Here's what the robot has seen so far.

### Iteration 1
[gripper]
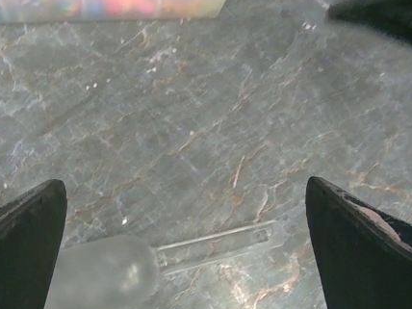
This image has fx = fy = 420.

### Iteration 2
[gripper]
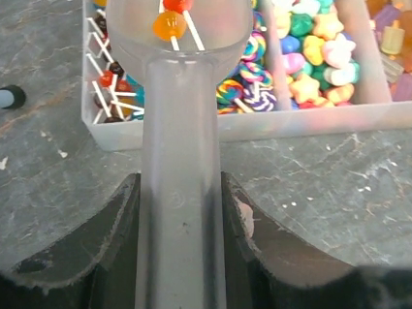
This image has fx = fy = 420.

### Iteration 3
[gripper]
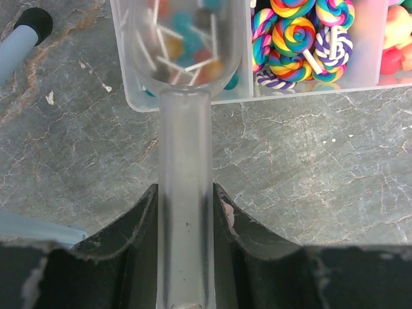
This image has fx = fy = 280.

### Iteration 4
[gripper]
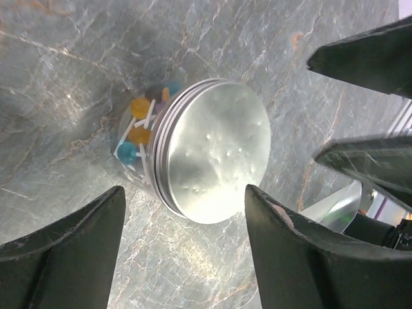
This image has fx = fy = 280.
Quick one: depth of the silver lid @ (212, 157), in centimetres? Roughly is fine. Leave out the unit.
15

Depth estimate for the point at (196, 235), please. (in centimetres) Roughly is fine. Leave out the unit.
25

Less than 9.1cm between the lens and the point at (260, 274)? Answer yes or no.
no

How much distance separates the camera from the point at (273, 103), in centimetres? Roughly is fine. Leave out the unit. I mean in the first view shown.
44

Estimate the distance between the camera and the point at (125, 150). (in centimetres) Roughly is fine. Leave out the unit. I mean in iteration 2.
33

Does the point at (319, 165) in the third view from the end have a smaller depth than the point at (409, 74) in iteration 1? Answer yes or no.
yes

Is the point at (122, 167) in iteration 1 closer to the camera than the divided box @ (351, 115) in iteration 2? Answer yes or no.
no

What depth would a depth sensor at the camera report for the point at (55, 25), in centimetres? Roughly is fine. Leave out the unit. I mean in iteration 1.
40

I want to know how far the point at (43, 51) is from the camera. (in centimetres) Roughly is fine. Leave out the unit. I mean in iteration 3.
20

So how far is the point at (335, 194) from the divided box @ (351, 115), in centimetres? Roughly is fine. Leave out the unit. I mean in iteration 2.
6

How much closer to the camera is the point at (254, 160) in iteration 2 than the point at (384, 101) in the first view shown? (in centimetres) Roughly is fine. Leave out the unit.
14

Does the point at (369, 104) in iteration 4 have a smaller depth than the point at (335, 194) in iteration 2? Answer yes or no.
no

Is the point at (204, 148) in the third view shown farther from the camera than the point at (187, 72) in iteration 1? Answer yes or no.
no

